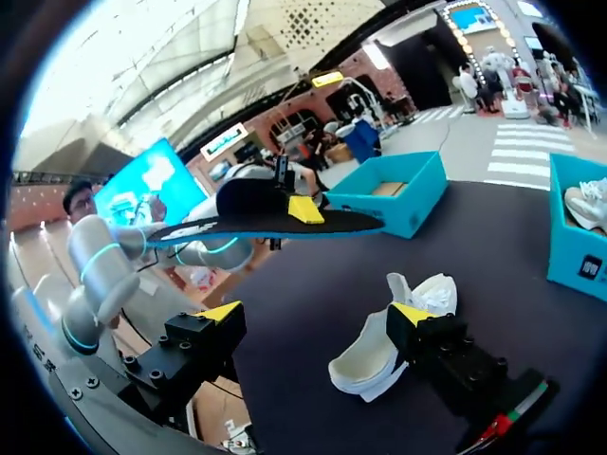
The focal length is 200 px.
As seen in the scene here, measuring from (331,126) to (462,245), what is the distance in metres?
4.90

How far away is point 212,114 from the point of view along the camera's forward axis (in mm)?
4596

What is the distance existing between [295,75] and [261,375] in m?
7.34

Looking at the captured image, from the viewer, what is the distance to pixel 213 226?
0.594 ft

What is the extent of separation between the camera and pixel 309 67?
4986mm

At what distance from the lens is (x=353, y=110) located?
4.52 meters

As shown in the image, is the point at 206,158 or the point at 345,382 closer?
the point at 345,382

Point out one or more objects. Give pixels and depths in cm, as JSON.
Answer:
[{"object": "insole", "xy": [275, 223], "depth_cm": 18.3}, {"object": "shoe", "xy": [365, 359], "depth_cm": 28.3}]

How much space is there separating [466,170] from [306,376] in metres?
2.63

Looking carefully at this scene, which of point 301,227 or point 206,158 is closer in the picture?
point 301,227

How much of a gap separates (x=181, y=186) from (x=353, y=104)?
4.85 m

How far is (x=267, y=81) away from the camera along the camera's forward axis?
4.86m

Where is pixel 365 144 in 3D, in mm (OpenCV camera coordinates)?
(893, -1617, 3318)

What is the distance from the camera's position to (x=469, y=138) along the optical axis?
7.686 feet

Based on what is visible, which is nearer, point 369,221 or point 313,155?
point 369,221

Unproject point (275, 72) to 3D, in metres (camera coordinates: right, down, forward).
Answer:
(-1.325, -5.188, 4.810)

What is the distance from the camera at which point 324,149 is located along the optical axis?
4.90 meters

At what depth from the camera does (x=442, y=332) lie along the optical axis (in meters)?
0.06
